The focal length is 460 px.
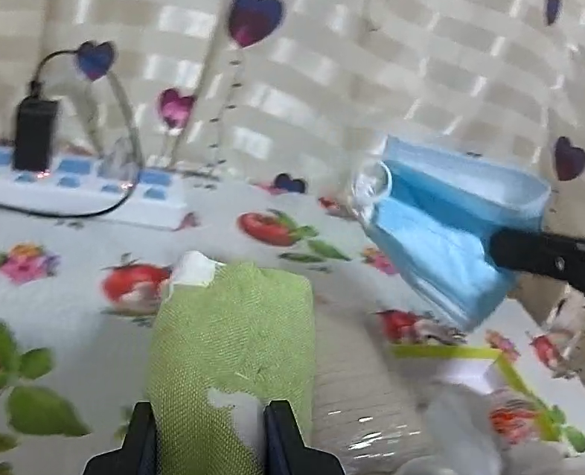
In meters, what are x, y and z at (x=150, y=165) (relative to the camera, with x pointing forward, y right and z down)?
(0.535, -0.169, -0.090)

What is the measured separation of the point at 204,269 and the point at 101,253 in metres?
0.242

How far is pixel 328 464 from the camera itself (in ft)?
0.284

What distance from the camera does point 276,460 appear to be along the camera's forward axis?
0.089m

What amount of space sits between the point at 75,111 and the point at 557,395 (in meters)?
0.629

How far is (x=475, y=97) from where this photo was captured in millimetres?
567

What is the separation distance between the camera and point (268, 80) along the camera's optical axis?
49.0 centimetres

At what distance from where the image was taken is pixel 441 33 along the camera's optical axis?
0.520m

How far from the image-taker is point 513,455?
0.273 m

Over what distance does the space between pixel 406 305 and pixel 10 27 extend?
20.71 inches

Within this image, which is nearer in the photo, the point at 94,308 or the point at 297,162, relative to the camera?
the point at 94,308

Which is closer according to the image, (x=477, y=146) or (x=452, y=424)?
(x=452, y=424)

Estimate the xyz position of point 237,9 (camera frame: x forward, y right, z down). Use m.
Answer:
(0.436, -0.048, -0.240)

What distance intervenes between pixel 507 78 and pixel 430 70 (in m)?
0.122

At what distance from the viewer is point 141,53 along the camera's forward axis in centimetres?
45.1

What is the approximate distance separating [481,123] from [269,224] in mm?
337

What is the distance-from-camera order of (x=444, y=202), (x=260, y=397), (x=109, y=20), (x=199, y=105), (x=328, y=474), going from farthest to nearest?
(x=199, y=105)
(x=109, y=20)
(x=444, y=202)
(x=260, y=397)
(x=328, y=474)

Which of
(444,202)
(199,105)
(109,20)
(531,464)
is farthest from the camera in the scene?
(199,105)

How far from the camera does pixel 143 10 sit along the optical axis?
422 millimetres

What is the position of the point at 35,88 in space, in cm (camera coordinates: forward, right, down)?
(36.1, -22.9, -14.7)

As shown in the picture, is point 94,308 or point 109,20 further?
point 109,20

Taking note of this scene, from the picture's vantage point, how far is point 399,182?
21.2 centimetres

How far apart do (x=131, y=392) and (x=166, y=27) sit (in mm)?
374
